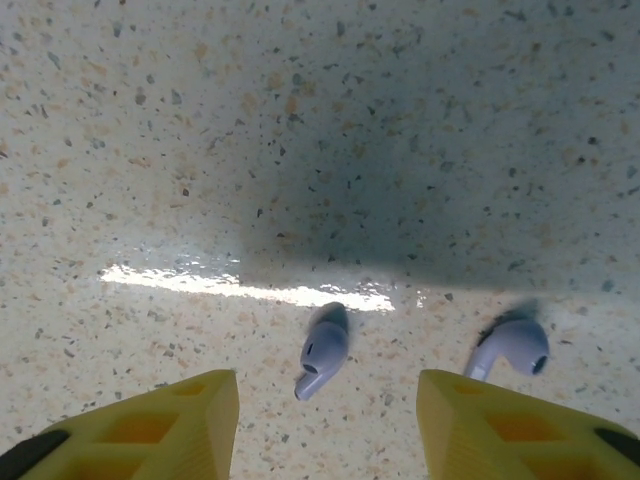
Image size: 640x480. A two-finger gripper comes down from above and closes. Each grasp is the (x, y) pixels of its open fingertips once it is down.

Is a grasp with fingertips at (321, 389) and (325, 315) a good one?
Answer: No

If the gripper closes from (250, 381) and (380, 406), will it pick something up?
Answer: No

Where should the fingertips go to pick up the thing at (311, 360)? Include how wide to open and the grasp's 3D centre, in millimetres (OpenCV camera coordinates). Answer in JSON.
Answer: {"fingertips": [[282, 342], [366, 359]], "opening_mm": 27, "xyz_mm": [1, 34, 124]}

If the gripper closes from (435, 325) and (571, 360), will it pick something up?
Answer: Yes

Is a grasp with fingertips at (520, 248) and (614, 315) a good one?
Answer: No

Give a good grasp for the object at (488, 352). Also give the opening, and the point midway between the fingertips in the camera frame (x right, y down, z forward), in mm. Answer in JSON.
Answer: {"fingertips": [[461, 307], [548, 371]], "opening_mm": 37, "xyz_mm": [56, 29, 118]}

